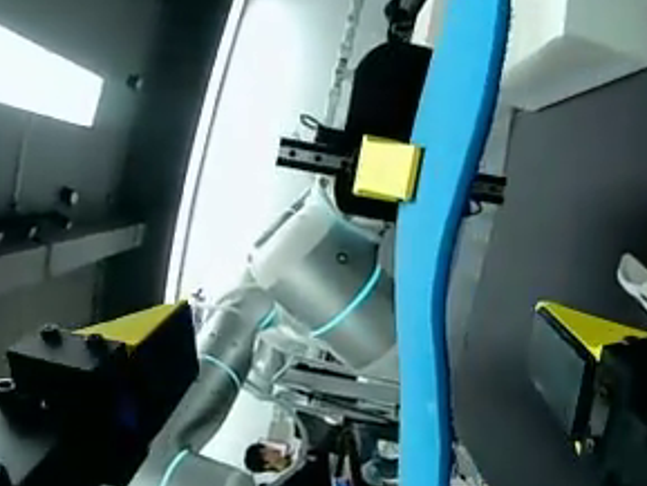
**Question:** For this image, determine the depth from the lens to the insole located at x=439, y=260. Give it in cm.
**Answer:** 14.6 centimetres

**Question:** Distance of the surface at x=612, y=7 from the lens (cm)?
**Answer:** 43.1 centimetres

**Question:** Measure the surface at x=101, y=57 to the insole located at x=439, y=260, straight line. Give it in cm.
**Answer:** 444.2 centimetres

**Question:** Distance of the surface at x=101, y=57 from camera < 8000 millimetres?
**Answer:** yep

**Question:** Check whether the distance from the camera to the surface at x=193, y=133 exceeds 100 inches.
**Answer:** yep

